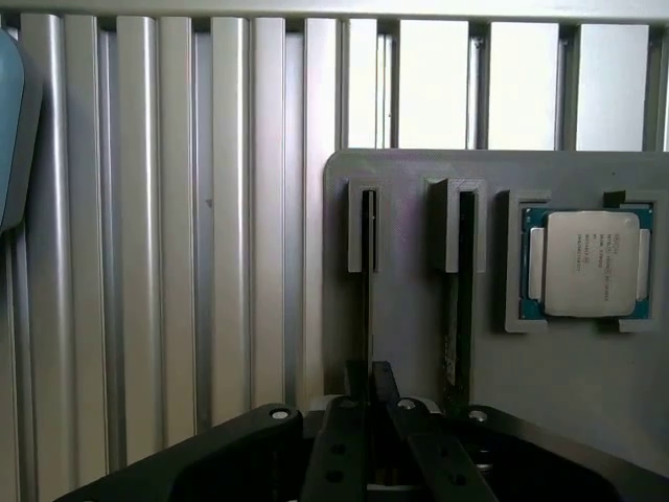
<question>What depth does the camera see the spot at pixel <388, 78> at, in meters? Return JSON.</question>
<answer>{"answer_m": 0.180}</answer>
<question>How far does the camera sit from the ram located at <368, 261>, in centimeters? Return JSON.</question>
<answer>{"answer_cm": 15.2}</answer>
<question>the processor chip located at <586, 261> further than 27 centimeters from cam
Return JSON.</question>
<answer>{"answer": false}</answer>
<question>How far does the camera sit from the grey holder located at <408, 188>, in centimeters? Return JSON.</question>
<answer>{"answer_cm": 17.3}</answer>
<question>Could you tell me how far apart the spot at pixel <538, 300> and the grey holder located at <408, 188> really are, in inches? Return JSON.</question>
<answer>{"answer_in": 2.7}</answer>
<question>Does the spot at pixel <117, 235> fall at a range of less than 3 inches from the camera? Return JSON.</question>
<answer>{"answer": false}</answer>
